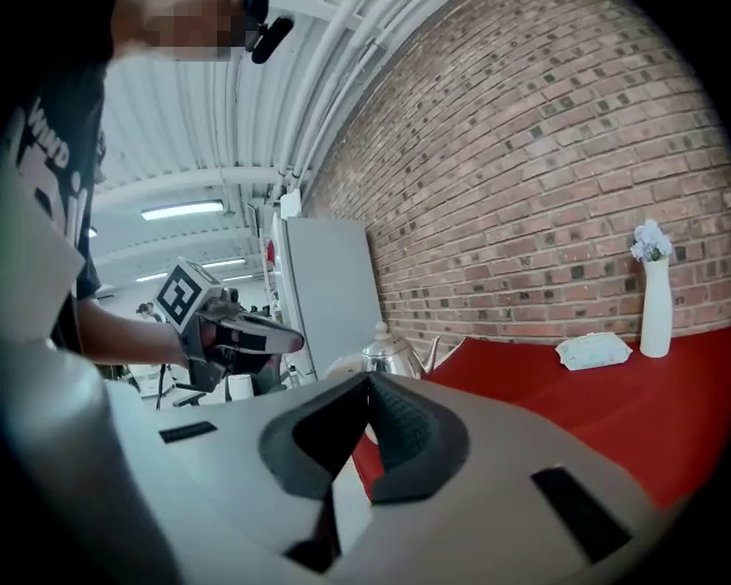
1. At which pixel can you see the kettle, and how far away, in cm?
x=394, y=358, 30.5 centimetres
